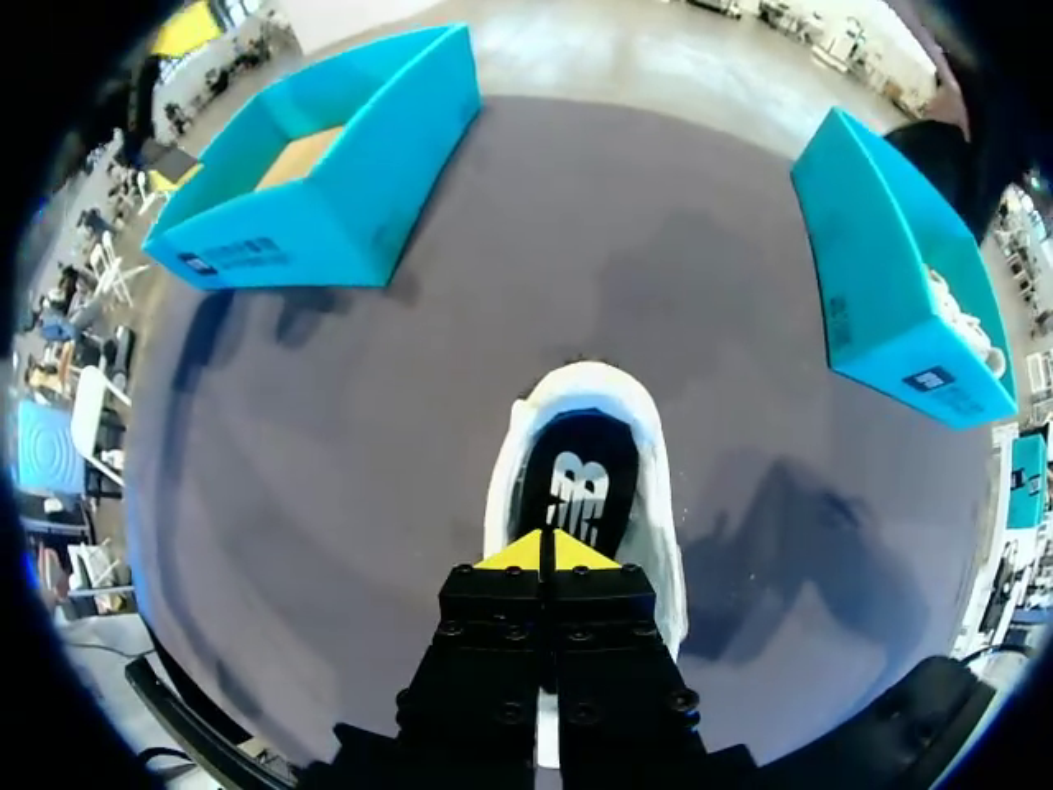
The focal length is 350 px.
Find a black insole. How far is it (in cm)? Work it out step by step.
Position in the image: (583, 464)
Edge pixels: (527, 468), (633, 490)
Apparent span = √((633 - 527)² + (490 - 468)²) = 108 px
Physical span ≈ 5.3 cm
Depth = focal length · physical span / apparent span = 350 · 5.3 / 108 = 17.2 cm
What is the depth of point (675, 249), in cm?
27.3
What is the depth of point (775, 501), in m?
0.231
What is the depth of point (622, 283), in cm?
26.6
